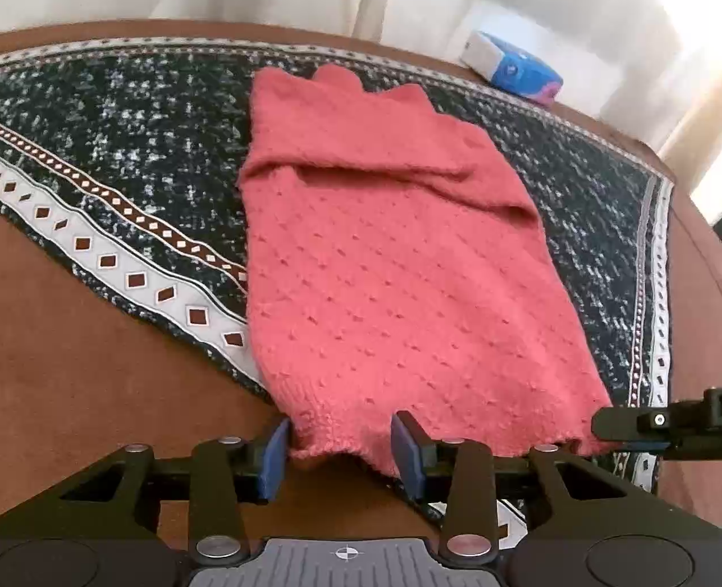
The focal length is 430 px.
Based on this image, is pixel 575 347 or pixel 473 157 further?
pixel 473 157

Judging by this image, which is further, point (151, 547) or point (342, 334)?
point (342, 334)

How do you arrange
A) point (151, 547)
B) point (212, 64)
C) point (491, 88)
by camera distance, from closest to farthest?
point (151, 547) < point (212, 64) < point (491, 88)

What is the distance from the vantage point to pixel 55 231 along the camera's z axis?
0.596 feet

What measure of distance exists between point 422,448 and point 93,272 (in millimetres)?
170

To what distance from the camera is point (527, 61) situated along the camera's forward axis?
1.643ft

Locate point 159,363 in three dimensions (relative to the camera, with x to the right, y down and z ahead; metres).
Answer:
(-0.085, 0.029, 0.165)

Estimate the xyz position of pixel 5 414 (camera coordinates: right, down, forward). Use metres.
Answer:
(-0.146, 0.047, 0.125)

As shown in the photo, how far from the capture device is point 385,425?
165mm

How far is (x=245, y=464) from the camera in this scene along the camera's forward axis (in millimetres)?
91

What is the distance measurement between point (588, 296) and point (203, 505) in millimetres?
309

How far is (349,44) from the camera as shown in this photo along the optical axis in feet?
1.501

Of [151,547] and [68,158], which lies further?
[68,158]

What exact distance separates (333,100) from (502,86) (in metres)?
0.338

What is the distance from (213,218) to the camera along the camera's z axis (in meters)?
0.221

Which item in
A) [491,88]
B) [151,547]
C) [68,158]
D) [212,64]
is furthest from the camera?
[491,88]

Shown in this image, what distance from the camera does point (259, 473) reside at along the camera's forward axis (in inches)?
3.44

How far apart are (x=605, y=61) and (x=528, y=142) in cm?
38.7

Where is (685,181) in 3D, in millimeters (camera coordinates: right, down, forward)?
(760, -274, 759)

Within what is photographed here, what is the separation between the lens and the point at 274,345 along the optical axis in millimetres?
177

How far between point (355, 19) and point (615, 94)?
1.735 ft

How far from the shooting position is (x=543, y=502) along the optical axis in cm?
7.2

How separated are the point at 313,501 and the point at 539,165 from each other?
388 millimetres
